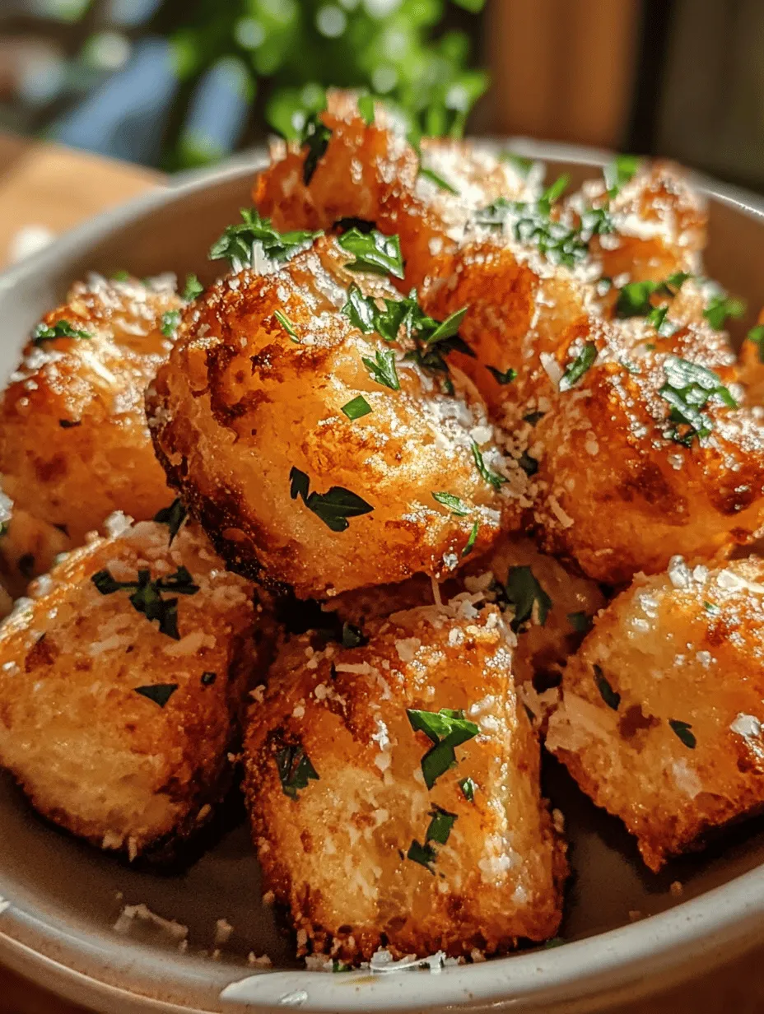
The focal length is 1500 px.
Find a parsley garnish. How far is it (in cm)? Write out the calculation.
Location: (260, 237)
Edge pixels: (210, 248), (322, 234)
Apparent size = sqrt((322 - 210)**2 + (248 - 234)**2) = 113 px
True size ~ 1.4 cm
Depth = focal length * true size / apparent size = 1500 * 1.4 / 113 = 18.6 cm
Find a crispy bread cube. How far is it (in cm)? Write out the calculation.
Location: (385, 801)
Edge pixels: (370, 625), (437, 947)
Apparent size = sqrt((437 - 370)**2 + (947 - 625)**2) = 329 px
True size ~ 3.7 cm
Depth = focal length * true size / apparent size = 1500 * 3.7 / 329 = 16.9 cm
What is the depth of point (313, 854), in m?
0.166
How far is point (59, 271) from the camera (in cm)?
23.6
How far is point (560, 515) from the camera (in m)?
0.177
